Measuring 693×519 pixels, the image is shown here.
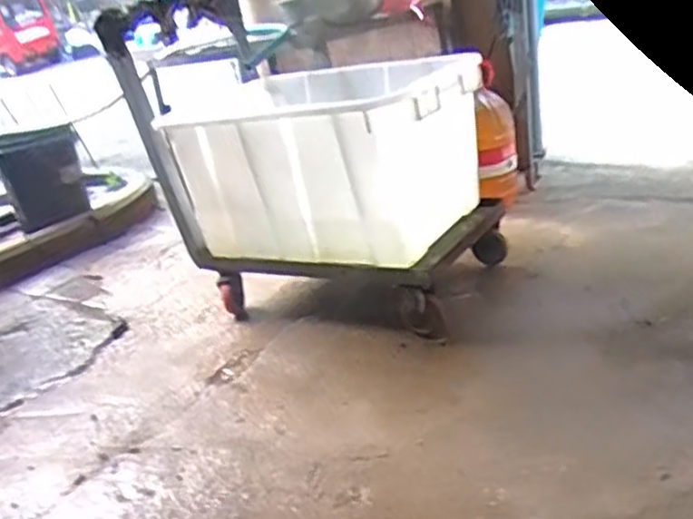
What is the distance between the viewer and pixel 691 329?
1429 millimetres

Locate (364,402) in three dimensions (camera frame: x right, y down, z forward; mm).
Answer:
(33, 266, 1323)

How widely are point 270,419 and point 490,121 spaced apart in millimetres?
1202

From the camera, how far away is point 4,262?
2.410m

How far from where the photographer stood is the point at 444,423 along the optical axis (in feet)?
4.120

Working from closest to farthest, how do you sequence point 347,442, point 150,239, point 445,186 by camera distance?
point 347,442, point 445,186, point 150,239

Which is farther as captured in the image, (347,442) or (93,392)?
(93,392)

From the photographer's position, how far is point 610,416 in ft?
3.938

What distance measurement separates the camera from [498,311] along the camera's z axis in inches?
65.13

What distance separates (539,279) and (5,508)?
127.0 cm

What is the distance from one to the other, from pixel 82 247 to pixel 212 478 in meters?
1.667

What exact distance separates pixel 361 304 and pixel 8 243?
1667mm

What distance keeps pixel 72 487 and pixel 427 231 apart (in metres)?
0.864

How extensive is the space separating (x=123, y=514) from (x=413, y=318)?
698 millimetres

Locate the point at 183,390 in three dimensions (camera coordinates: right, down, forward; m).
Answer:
(-0.341, 0.275, 1.490)

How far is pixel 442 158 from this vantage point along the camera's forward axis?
5.129 feet

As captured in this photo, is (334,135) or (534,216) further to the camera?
(534,216)

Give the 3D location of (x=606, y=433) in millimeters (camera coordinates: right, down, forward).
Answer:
(424, 283, 1160)

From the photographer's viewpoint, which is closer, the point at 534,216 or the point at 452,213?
the point at 452,213

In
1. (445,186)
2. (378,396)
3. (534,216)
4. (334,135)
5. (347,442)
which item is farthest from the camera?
(534,216)

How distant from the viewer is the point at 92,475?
48.87 inches

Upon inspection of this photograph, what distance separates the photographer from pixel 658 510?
99.2cm

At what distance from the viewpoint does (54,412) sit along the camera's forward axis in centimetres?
150.6
